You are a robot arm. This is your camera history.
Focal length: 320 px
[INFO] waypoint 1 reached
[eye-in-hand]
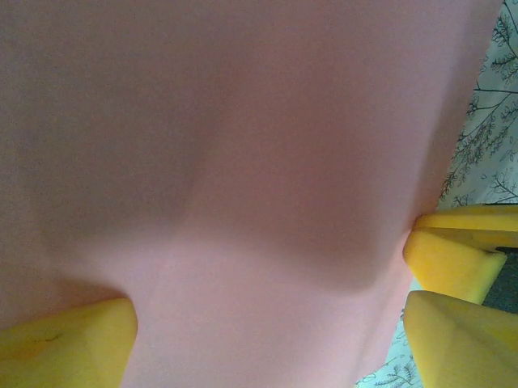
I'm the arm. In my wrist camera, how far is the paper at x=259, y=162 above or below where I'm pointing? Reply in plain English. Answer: To bring the jaws onto the paper at x=259, y=162 vertically in the wrist view, the gripper should travel 3.9 cm up.
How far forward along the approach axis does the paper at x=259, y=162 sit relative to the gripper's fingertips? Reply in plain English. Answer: Projected onto the approach axis, the distance from the fingertips to the paper at x=259, y=162 comes to 2.1 cm.
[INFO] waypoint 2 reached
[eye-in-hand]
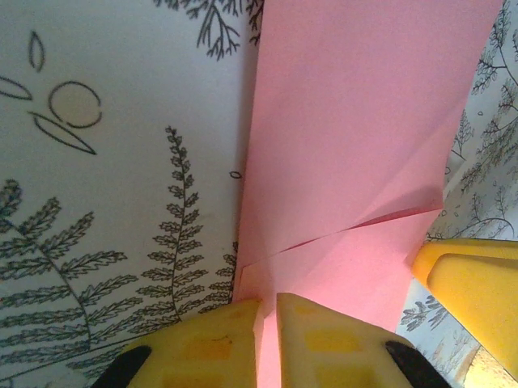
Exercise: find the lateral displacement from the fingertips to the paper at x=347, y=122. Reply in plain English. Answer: The arm's lateral step to align the jaws with the paper at x=347, y=122 is 2.2 cm to the right.
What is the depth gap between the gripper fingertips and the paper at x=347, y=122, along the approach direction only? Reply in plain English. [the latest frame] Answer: The approach depth from the fingertips to the paper at x=347, y=122 is about 1.7 cm.
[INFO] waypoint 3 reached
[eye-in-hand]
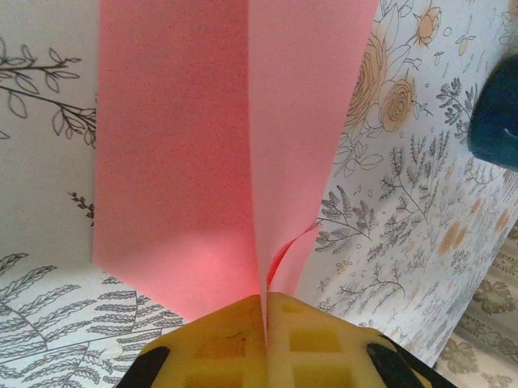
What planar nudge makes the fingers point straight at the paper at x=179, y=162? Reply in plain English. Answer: The horizontal and vertical correction to target the paper at x=179, y=162 is 2.6 cm to the left and 4.0 cm up.
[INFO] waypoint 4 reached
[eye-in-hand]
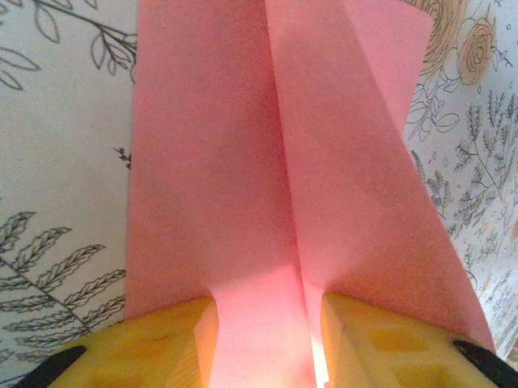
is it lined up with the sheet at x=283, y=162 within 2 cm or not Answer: No.
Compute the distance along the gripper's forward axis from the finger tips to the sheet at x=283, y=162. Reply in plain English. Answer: Moving straight along its axis, the tool tip reaches the level of the sheet at x=283, y=162 after 1.6 cm.
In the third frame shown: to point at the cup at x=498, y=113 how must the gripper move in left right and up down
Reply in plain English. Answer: To point right at the cup at x=498, y=113, I need to shift 16.4 cm to the right and 2.7 cm up.
